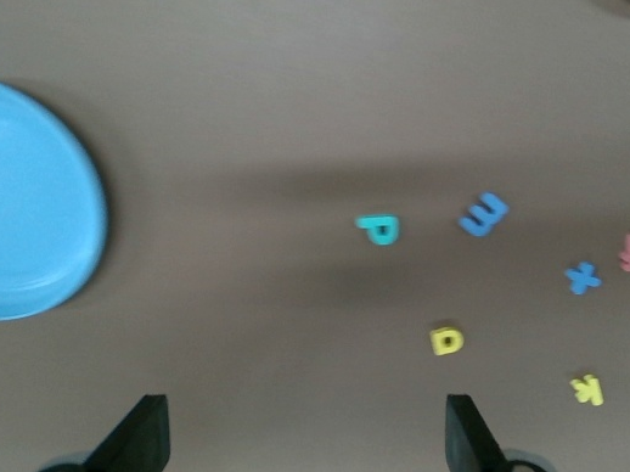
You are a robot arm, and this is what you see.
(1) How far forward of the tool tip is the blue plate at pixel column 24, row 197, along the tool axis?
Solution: 22.7 cm
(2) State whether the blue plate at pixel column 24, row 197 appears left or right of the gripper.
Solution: left
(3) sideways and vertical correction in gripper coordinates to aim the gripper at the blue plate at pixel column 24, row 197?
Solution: 24.8 cm left / 6.6 cm up
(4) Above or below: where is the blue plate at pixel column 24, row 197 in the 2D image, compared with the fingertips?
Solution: above
